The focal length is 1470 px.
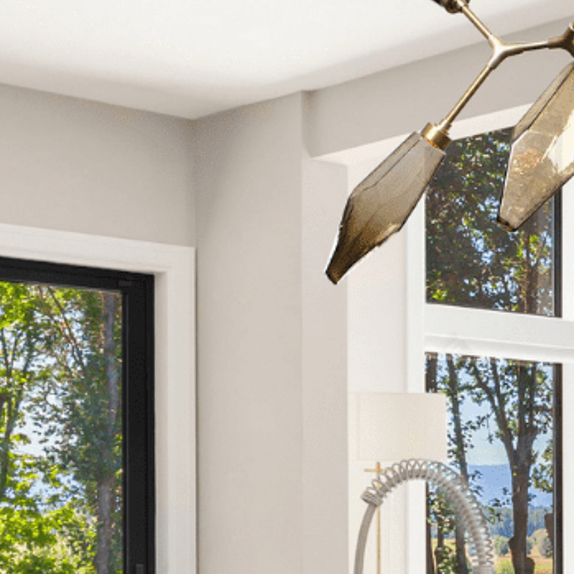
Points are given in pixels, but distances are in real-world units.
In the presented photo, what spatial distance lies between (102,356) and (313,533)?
3.82 feet

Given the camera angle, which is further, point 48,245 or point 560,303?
point 560,303

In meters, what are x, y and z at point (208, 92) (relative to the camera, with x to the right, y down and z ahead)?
(-0.30, -0.75, 5.82)

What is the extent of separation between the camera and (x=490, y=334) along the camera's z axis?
682cm

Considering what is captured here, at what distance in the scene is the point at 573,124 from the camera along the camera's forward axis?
193 centimetres

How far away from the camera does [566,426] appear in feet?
23.5

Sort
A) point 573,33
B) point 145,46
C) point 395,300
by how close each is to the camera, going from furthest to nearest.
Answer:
point 395,300, point 145,46, point 573,33

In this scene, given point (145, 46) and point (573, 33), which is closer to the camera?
point (573, 33)

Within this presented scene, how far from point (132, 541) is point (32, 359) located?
851mm

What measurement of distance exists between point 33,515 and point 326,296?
1.41 metres

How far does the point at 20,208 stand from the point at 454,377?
2.18m

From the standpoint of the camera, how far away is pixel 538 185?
193 centimetres

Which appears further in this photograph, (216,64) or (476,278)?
(476,278)

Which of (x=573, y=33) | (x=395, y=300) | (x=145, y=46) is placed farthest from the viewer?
(x=395, y=300)

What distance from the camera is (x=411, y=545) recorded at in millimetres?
6342

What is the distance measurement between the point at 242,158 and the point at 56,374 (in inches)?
44.6

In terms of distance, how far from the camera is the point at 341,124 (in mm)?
5646

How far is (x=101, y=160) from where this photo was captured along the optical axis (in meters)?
5.96

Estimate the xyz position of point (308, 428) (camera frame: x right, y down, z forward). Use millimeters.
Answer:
(81, 538, 5601)

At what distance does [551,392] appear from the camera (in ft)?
23.5

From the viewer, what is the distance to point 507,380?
22.8 ft

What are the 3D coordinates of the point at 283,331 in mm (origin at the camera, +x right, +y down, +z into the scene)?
(-12, 172, 5715)

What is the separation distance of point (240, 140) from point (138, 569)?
1.78 metres
